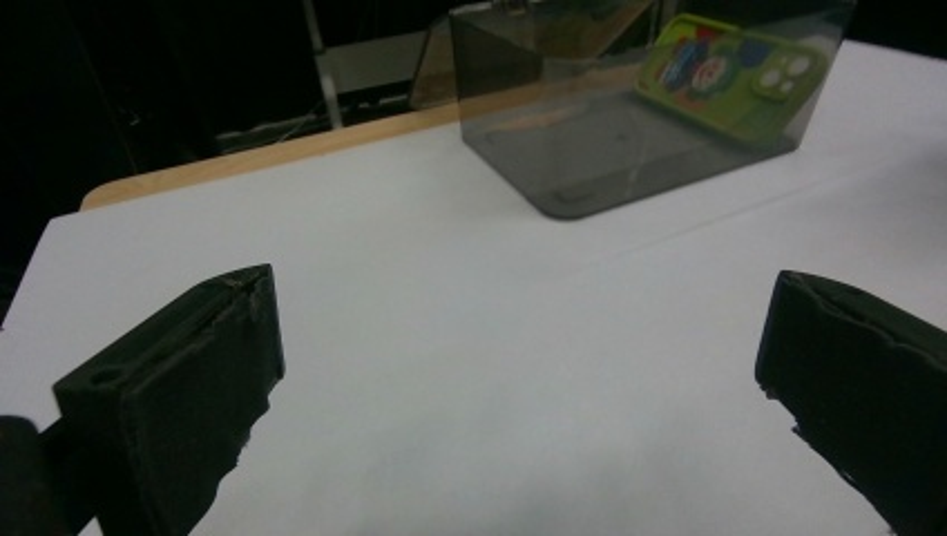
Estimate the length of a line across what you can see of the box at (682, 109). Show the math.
Real size: about 25.4 cm
Endpoints: (461, 109), (811, 109)
Apparent size = 811 - 461 = 350 px
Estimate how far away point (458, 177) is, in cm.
36.2
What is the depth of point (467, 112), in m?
0.379
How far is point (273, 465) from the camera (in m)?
0.190
